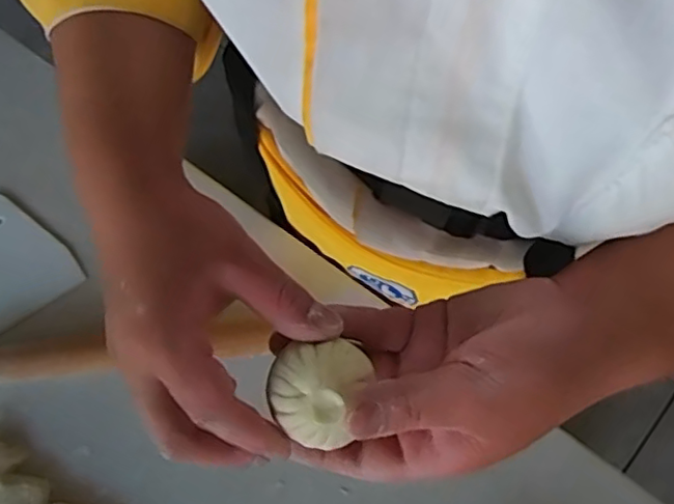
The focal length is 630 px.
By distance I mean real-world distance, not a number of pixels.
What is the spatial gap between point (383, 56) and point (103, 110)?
146 mm

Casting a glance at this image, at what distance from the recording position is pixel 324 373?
250mm

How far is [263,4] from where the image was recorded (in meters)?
0.224

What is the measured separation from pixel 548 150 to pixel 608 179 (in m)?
0.025

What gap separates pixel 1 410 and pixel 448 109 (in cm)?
38.8

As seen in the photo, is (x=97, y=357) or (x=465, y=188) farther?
(x=97, y=357)

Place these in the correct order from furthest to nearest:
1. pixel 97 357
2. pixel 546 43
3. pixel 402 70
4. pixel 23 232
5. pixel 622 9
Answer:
1. pixel 23 232
2. pixel 97 357
3. pixel 402 70
4. pixel 546 43
5. pixel 622 9

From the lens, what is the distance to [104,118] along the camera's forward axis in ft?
0.967

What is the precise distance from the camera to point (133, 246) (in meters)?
0.257

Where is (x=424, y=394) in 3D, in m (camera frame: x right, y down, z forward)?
(0.035, 0.056, 0.246)

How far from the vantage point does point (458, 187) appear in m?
0.250

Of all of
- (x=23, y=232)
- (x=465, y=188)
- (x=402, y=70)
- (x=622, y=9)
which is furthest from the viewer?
(x=23, y=232)

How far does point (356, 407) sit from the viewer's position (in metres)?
0.244

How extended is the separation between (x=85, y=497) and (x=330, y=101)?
0.347m

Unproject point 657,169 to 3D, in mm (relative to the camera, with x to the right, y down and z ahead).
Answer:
(109, -28, 214)

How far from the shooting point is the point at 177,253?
0.258 m

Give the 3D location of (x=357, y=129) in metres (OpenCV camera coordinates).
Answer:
(0.008, -0.046, 0.240)

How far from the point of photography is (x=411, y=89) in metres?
0.231

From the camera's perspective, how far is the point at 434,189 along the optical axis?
25.7 centimetres

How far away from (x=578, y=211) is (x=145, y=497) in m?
0.339

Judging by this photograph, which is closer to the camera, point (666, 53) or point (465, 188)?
point (666, 53)

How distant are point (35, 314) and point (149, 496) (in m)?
0.159

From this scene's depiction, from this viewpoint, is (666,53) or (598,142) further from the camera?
(598,142)
